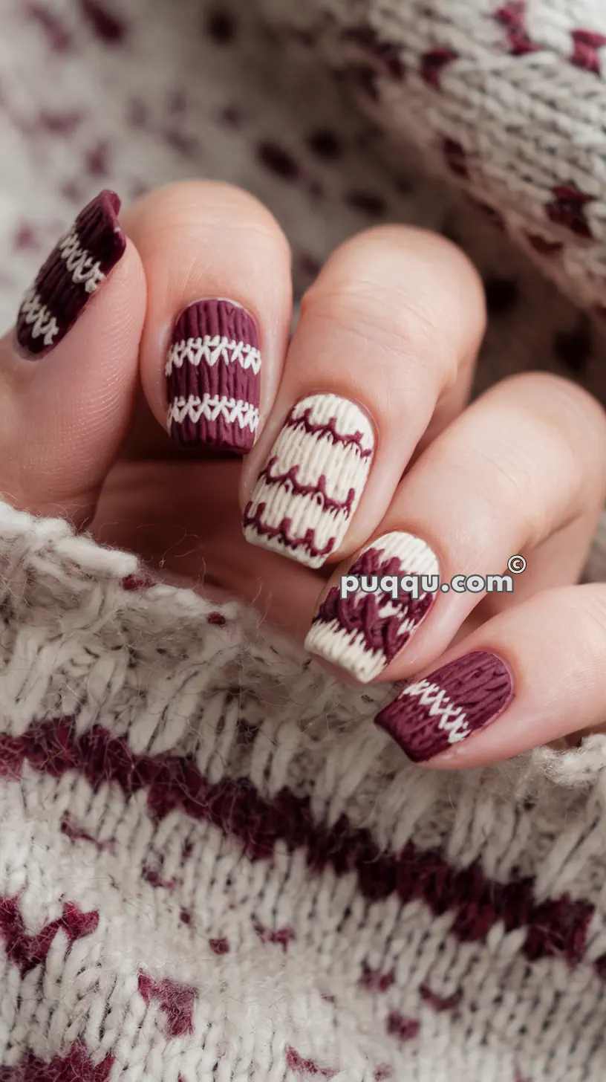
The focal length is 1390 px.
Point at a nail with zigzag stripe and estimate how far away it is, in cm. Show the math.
Position in the image: (310, 481)
Edges: (283, 554), (345, 398)
Apparent size = √((345 - 283)² + (554 - 398)²) = 168 px
Actual size ≈ 1.5 cm
Distance = focal length · actual size / apparent size = 1390 · 1.5 / 168 = 12.4 cm
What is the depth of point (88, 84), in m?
0.17
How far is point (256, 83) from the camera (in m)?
0.17
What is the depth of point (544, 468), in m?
0.14
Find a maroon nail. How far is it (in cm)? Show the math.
Position in the image: (70, 275)
Edges: (27, 351), (116, 195)
Apparent size = √((116 - 27)² + (351 - 195)²) = 180 px
Actual size ≈ 1.6 cm
Distance = focal length · actual size / apparent size = 1390 · 1.6 / 180 = 12.4 cm
